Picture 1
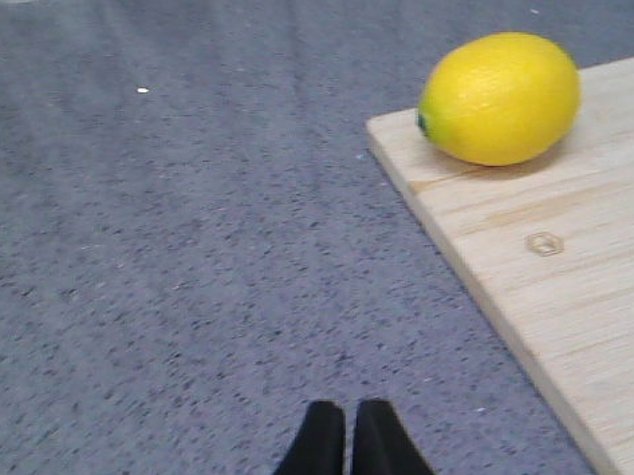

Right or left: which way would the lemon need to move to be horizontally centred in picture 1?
left
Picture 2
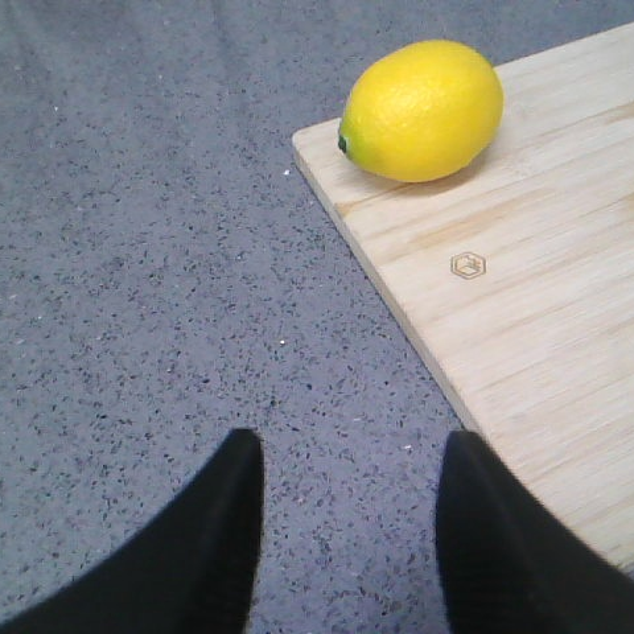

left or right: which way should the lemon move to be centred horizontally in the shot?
left
